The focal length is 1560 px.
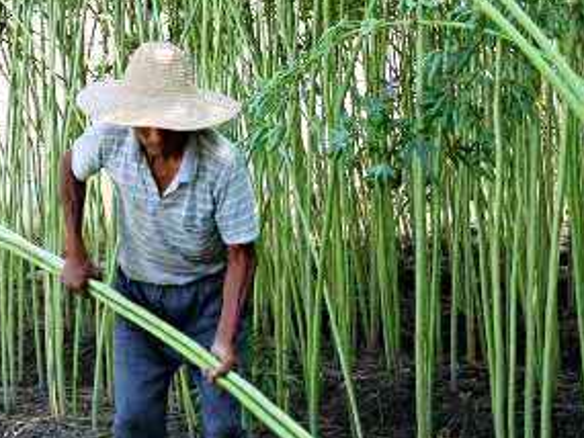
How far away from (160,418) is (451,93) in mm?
1183

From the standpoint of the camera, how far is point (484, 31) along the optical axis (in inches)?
157

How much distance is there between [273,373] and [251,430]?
0.23 metres

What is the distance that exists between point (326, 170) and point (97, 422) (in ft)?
4.28

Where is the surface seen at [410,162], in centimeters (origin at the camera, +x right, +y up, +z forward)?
(36, 17, 466)

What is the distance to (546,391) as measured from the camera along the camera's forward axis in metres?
4.29

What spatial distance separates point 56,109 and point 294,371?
1349 mm

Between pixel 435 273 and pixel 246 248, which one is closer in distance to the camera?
pixel 246 248

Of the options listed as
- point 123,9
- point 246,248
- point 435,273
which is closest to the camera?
point 246,248

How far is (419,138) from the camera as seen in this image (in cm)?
413

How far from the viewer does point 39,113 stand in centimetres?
618

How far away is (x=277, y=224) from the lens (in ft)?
17.7

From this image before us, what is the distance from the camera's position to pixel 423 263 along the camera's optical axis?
461cm

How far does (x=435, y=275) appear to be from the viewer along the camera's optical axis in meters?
4.90

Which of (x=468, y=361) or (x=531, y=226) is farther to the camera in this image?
(x=468, y=361)

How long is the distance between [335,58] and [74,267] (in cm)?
185

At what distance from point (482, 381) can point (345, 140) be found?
2066mm

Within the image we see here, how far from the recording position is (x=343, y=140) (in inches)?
170

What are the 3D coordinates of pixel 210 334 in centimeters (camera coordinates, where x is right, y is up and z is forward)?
(-22, -31, 422)

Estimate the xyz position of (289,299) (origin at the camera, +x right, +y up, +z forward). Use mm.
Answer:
(-7, -292, 5590)

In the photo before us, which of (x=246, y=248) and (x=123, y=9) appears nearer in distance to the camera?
(x=246, y=248)

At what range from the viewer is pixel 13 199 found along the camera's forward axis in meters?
6.28

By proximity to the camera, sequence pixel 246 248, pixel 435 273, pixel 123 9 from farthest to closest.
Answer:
pixel 123 9, pixel 435 273, pixel 246 248
